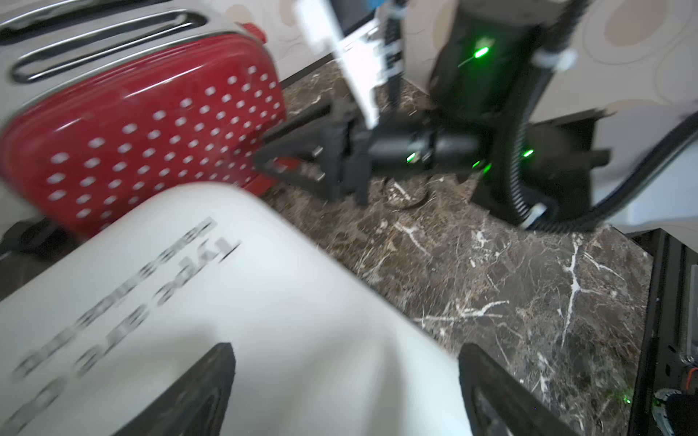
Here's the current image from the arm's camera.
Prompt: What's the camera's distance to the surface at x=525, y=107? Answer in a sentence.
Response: Its depth is about 15.3 centimetres.

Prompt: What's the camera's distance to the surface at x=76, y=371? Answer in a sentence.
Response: Its depth is about 10.9 centimetres.

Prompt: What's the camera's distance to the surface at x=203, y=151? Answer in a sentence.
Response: Its depth is about 25.5 centimetres.

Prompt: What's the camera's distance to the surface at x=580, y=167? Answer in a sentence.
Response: Its depth is about 16.3 centimetres.

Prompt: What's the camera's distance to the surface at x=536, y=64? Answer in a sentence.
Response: Its depth is about 13.9 centimetres.

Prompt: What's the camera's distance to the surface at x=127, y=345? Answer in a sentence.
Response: Its depth is about 11.4 centimetres.

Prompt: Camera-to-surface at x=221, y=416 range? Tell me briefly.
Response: About 8.5 centimetres.

